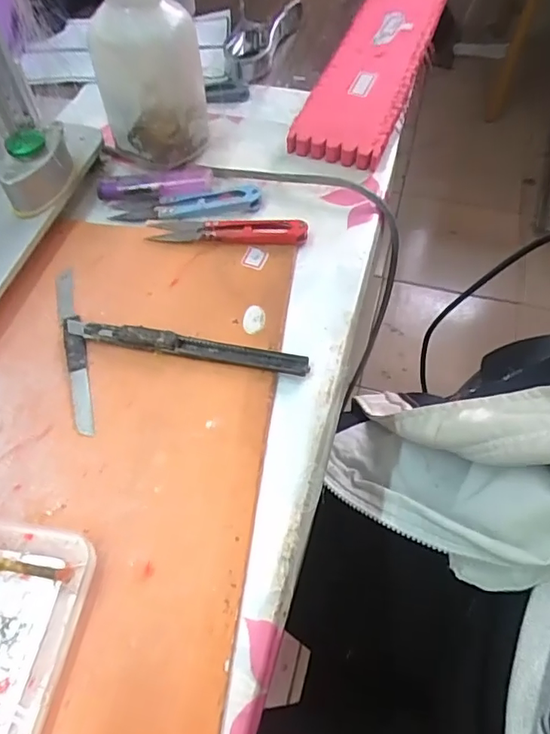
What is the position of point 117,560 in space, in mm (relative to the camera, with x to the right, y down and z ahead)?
(-70, 86, 230)

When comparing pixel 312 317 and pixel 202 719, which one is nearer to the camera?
pixel 202 719

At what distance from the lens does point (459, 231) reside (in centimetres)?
125.4

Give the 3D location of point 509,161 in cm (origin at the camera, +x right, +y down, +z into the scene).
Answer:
(71.9, -62.9, 159.0)

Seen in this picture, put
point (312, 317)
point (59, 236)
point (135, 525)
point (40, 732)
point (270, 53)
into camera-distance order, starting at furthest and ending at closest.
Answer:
point (270, 53), point (59, 236), point (312, 317), point (135, 525), point (40, 732)

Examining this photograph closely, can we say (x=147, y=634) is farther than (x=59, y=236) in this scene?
No

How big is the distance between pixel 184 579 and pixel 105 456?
0.239 ft

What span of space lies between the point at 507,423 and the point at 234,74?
34.2 cm

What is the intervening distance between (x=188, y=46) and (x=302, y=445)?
0.846 ft

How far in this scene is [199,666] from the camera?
207 millimetres

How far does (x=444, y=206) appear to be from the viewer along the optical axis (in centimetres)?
129.8

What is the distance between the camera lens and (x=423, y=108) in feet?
4.451

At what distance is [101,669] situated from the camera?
20.6cm

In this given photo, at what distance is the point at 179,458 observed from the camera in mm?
255

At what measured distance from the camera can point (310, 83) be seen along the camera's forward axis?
0.431m

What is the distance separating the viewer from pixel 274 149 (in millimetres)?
384

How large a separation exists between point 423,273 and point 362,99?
3.196ft

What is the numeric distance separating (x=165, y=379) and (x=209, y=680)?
0.467 ft

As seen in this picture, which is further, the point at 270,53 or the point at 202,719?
the point at 270,53

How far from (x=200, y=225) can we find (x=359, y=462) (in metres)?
0.196

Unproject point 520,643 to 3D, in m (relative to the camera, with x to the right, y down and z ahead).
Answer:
(0.121, 0.136, 0.257)

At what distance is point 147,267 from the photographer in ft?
1.052

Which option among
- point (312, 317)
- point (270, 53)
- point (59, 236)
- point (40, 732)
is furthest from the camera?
point (270, 53)
